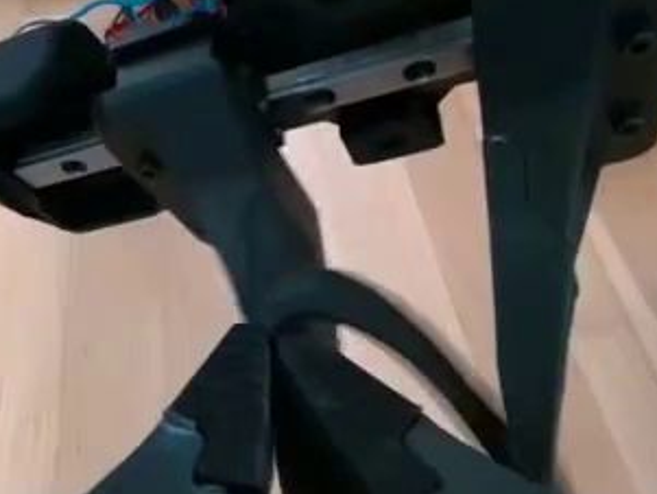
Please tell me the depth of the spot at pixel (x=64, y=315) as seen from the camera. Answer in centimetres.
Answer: Maybe 33.0 centimetres.
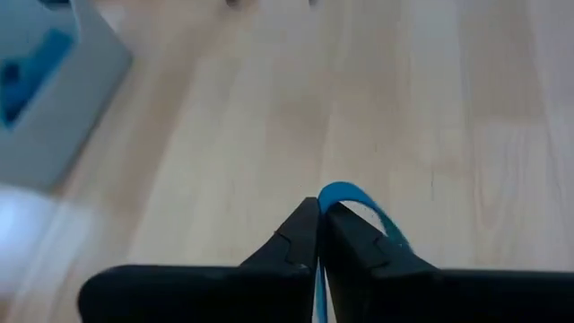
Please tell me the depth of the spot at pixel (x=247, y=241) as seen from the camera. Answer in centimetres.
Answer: Maybe 19.6 centimetres.
